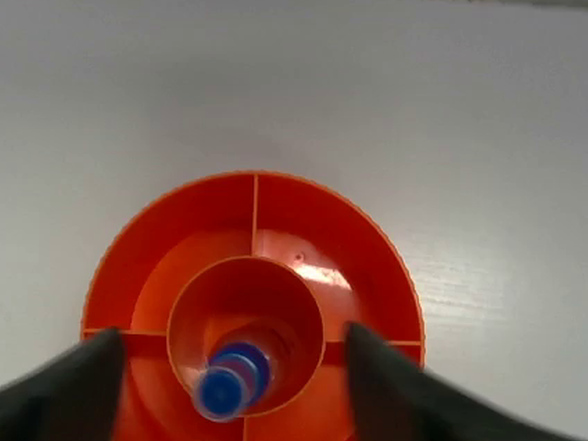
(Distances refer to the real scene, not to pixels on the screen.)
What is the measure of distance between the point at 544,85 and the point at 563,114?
22mm

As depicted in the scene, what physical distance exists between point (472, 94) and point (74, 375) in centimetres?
31.9

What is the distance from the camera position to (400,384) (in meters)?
0.101

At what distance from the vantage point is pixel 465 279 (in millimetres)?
332

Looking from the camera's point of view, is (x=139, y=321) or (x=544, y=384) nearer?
(x=139, y=321)

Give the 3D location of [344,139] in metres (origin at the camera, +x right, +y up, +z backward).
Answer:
(0.031, 0.050, -0.352)

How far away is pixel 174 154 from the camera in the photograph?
1.139ft

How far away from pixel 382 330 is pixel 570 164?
18.0cm

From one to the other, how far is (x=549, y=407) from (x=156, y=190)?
0.265 metres

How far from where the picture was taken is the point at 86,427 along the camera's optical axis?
109mm

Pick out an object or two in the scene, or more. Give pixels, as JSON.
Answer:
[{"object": "blue-capped pen", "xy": [233, 382]}]

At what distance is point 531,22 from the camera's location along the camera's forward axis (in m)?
0.374

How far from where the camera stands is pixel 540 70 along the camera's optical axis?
36.6 cm

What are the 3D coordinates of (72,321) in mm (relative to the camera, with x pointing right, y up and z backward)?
(-134, -61, -319)

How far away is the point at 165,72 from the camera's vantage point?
361 mm

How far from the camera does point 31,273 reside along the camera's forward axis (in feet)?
1.069

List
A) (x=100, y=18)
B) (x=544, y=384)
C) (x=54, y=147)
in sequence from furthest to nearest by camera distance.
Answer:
1. (x=100, y=18)
2. (x=54, y=147)
3. (x=544, y=384)
